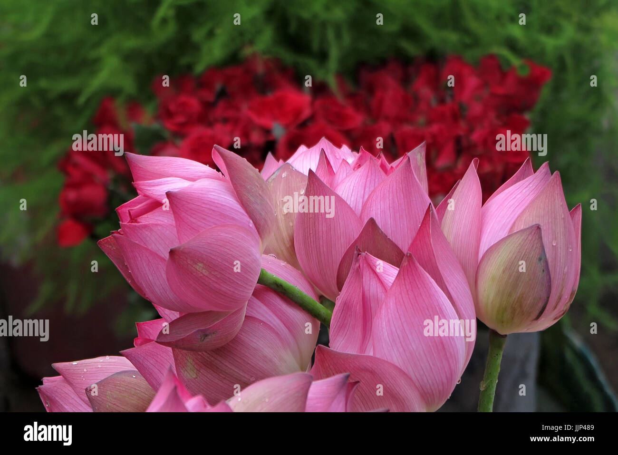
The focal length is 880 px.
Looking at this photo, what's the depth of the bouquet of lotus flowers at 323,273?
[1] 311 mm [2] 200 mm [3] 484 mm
[3]
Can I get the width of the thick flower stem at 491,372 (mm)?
8 mm.
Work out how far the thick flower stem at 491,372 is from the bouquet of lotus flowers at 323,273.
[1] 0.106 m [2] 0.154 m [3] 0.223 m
[1]
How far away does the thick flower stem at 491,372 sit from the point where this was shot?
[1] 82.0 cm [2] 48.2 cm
[2]
